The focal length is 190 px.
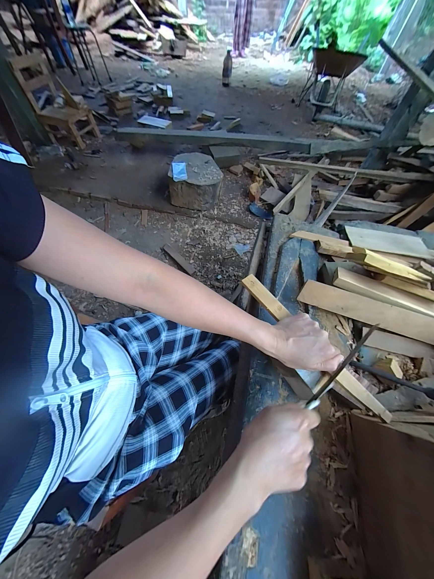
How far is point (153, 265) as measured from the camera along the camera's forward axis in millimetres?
248

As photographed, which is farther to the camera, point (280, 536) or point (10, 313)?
point (280, 536)

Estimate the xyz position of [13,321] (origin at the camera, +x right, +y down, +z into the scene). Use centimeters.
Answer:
(-15.3, 2.4, 14.6)

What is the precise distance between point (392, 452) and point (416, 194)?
5.071 feet

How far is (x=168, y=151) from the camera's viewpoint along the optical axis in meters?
1.823

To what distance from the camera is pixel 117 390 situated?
338 millimetres

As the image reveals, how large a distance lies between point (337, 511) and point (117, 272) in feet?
1.521

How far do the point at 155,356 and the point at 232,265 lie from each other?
3.019 ft

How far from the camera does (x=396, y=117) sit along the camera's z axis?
1.192 meters

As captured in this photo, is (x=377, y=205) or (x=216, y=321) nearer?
(x=216, y=321)

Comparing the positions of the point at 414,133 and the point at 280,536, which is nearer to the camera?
the point at 280,536

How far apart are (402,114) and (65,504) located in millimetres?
2092

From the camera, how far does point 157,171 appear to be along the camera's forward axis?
67.20 inches

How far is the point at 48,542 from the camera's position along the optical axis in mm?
675

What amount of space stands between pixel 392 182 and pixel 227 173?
1.183 metres

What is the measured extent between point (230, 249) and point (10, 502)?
4.248ft

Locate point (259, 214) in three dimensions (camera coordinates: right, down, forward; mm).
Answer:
(314, -559, 1453)

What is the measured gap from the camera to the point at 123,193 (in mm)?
1523

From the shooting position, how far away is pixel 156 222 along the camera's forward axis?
1432mm

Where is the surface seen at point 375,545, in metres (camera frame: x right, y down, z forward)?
(0.211, 0.340, 0.259)

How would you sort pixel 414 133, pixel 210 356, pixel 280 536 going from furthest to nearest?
pixel 414 133 > pixel 210 356 > pixel 280 536

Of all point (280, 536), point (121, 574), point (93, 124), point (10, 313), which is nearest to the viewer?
point (10, 313)

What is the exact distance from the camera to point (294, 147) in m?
1.800
